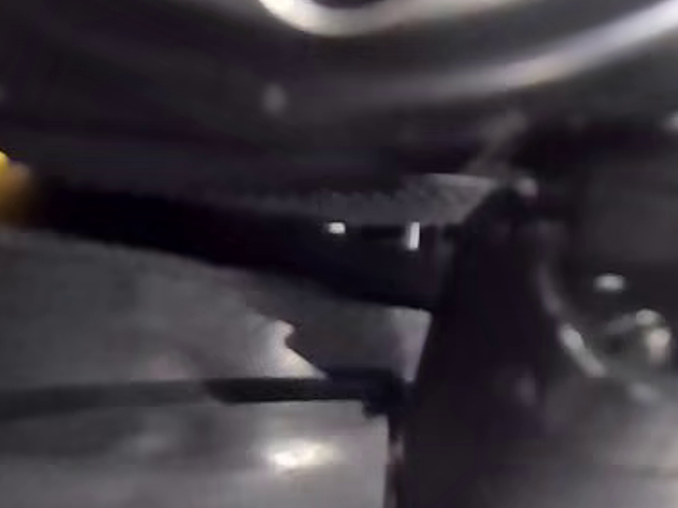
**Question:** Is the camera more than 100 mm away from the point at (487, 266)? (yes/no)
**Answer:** No

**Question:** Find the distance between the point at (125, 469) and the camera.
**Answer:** 72 mm

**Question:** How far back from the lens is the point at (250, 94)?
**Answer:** 52 mm

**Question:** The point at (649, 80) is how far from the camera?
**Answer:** 54 mm

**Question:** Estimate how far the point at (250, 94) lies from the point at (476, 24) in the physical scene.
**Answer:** 20 mm

